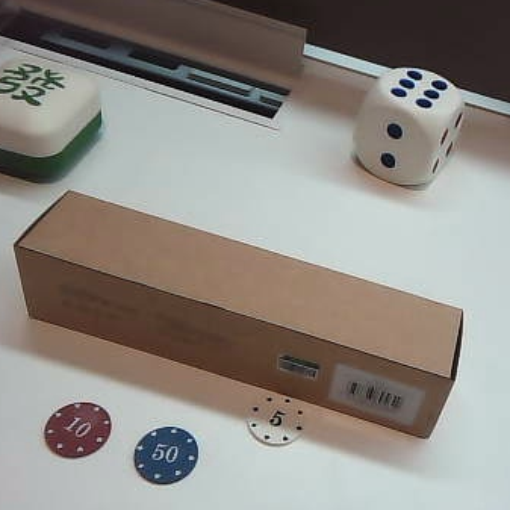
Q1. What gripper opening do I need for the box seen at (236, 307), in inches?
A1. 3.5 inches

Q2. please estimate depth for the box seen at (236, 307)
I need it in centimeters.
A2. 43.7 centimeters

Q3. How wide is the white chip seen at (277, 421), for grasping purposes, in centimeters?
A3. 3.6 centimeters

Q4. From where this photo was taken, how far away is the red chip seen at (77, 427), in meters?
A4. 0.433 meters

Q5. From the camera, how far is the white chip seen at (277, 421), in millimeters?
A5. 460 millimeters

